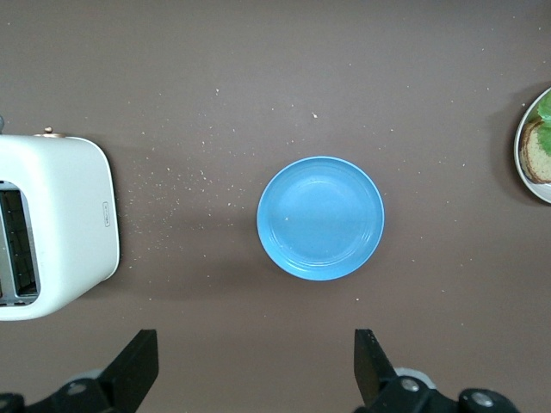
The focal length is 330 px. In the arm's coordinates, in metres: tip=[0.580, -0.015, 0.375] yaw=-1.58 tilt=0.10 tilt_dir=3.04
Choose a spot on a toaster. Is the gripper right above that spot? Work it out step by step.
Toaster: at (60, 249)
Spot straight below the gripper: (274, 204)
Offset right in the picture ≈ -0.252 m
Offset up in the picture ≈ -0.024 m
Picture right, in the arm's axes = (cos(yaw), sin(yaw)) = (cos(-1.58), sin(-1.58)) = (-0.009, -1.000)
Picture up, in the arm's axes = (-sin(yaw), cos(yaw)) = (1.000, -0.009)
Move = offset right × picture right + offset up × picture up = -0.252 × (-0.009, -1.000) + (-0.024) × (1.000, -0.009) = (-0.022, 0.252) m
Target = tip + move = (0.580, -0.015) + (-0.022, 0.252) = (0.558, 0.237) m
Length of the move = √((-0.022)² + 0.252²) = 0.253 m
Lined up (within 0.02 m)? 0.253 ≥ 0.02, so no
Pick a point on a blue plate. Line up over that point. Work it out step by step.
Blue plate: at (320, 215)
Spot straight below the gripper: (274, 204)
Offset right in the picture ≈ 0.074 m
Offset up in the picture ≈ -0.020 m
Picture right, in the arm's axes = (cos(yaw), sin(yaw)) = (cos(-1.58), sin(-1.58)) = (-0.009, -1.000)
Picture up, in the arm's axes = (-sin(yaw), cos(yaw)) = (1.000, -0.009)
Move = offset right × picture right + offset up × picture up = 0.074 × (-0.009, -1.000) + (-0.020) × (1.000, -0.009) = (-0.021, -0.074) m
Target = tip + move = (0.580, -0.015) + (-0.021, -0.074) = (0.559, -0.089) m
Length of the move = √((-0.021)² + (-0.074)²) = 0.077 m
Lined up before moving (within 0.02 m)? 0.077 ≥ 0.02, so no
